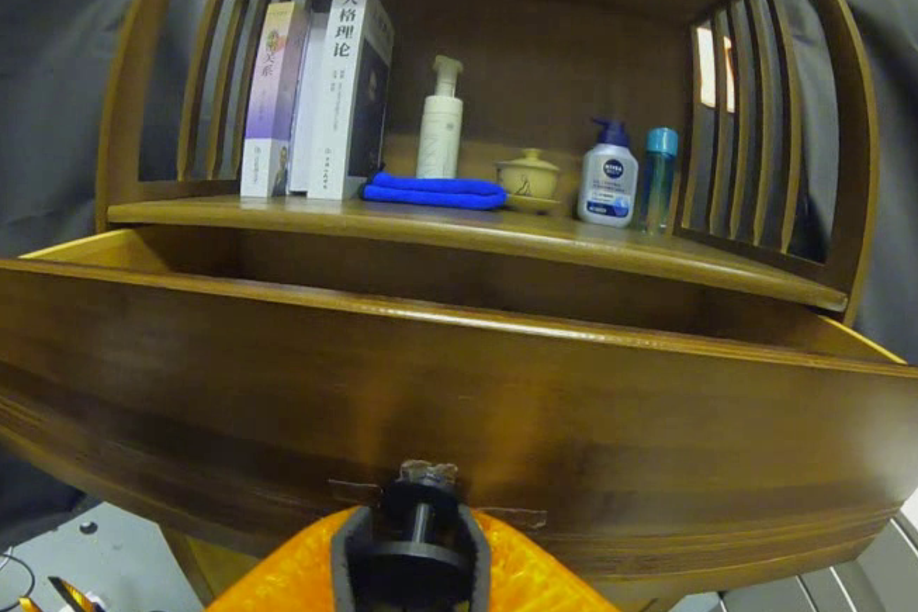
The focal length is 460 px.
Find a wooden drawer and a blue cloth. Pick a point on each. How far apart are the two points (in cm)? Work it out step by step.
Wooden drawer: pixel (222, 370), depth ~ 14.0 cm
Blue cloth: pixel (473, 194), depth ~ 41.6 cm
Difference in the image plane ~ 20.0 cm
Depth difference = 41.6 - 14.0 = 27.6 cm
Straight-line distance = sqrt(difference in the image plane**2 + depth difference**2) = sqrt(20.0**2 + 27.6**2) = 34.1 cm
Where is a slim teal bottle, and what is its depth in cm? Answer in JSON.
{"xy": [660, 145], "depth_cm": 42.2}
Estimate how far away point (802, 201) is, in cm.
27.9
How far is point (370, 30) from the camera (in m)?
0.361
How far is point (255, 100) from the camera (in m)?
0.355
